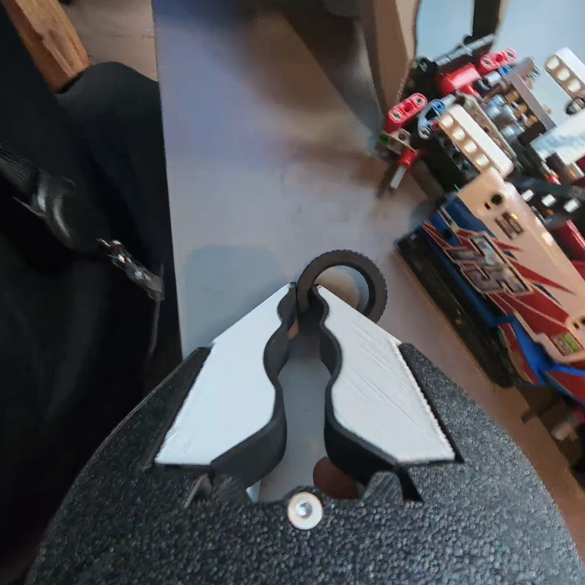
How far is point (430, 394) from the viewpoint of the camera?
0.075 meters

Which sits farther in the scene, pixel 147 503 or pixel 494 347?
pixel 494 347

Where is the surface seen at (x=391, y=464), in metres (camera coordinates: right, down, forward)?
(0.021, 0.036, 0.059)

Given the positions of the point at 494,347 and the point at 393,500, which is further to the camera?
the point at 494,347

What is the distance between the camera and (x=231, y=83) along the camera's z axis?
17.9 cm

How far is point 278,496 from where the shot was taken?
5.25 inches

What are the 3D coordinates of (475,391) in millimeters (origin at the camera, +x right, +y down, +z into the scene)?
(98, 53, 152)

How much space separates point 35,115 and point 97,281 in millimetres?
78

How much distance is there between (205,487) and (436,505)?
0.045 m

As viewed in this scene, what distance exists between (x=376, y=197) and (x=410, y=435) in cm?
13.8

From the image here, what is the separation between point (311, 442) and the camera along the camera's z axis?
140 millimetres

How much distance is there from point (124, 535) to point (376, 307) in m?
0.114

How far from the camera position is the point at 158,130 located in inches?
7.67

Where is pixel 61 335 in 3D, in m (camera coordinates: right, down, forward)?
(-0.105, 0.020, 0.142)

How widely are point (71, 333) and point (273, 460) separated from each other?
126 mm

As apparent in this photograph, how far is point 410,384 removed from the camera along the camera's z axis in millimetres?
79

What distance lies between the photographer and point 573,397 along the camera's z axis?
0.392 feet

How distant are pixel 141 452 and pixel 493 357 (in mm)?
159

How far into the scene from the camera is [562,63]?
0.481 ft

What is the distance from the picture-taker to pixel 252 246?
16.0 centimetres
